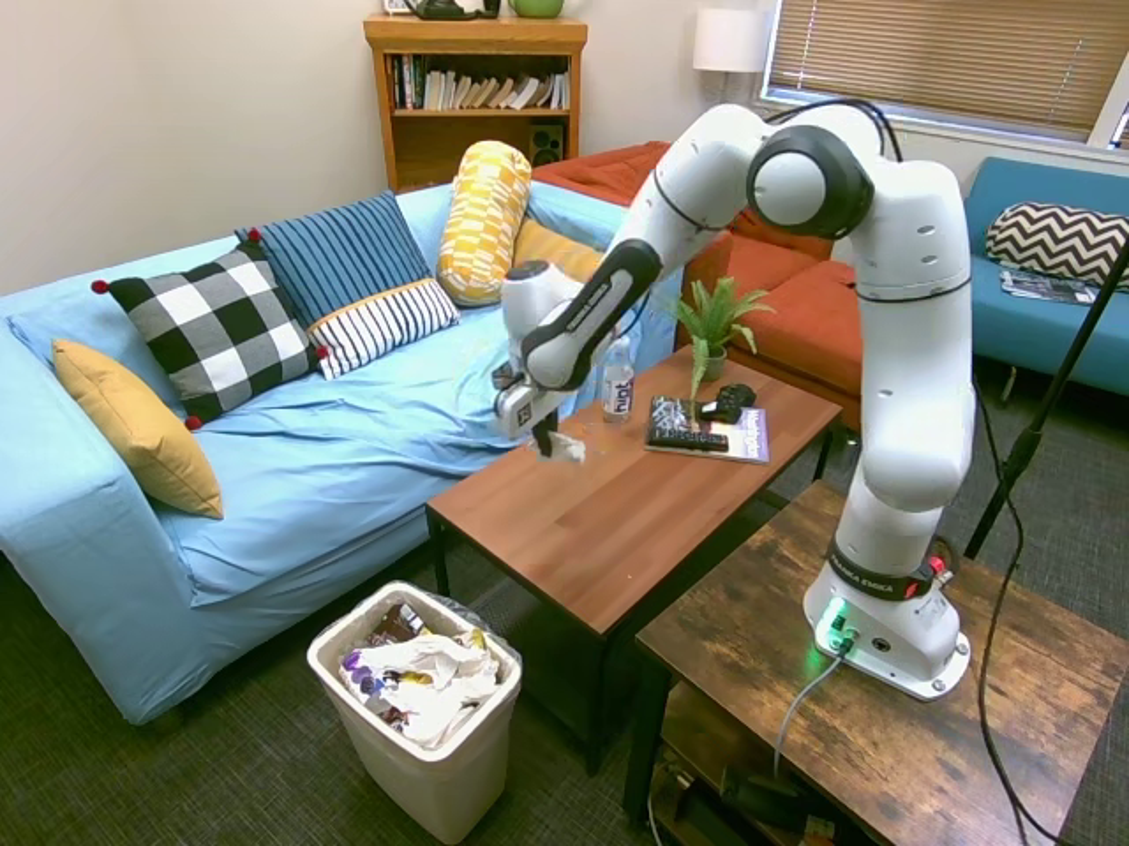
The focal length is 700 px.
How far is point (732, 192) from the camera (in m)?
0.78
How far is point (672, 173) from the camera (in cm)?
79.2
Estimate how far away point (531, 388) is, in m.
1.08
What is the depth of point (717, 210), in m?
0.80
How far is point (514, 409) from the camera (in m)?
1.06
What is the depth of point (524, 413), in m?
1.09
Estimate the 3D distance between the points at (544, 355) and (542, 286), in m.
0.12
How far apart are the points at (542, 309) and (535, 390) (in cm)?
14.4
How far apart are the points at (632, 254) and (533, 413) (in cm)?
36.0
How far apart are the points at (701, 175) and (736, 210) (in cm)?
6.7
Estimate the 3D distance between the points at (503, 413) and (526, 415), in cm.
4.6
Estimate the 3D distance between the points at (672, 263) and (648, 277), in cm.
3.5
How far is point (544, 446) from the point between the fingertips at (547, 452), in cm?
2.5
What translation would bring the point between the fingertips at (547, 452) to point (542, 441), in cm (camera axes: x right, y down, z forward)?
-0.8, -1.9, -3.2
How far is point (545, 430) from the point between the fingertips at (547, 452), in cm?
6.0
